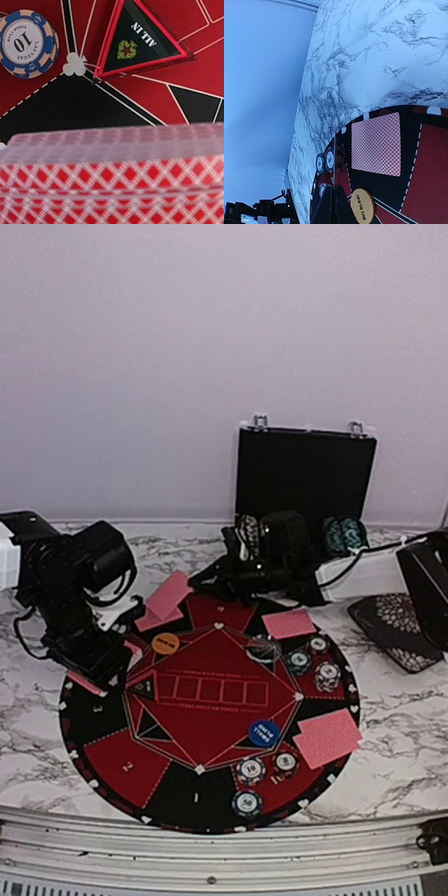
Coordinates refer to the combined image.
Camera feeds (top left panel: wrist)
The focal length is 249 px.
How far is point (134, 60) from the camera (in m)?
0.155
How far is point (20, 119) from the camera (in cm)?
16.3
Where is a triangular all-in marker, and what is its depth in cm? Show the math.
Position in the image: (139, 40)
Edges: (95, 74), (157, 19)
Size in the image = √((157 - 95)² + (74 - 19)²) = 83 px
True size ≈ 5.3 cm
Distance from the camera = focal length · true size / size in the image = 249 · 5.3 / 83 = 15.9 cm
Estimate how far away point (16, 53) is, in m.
0.136
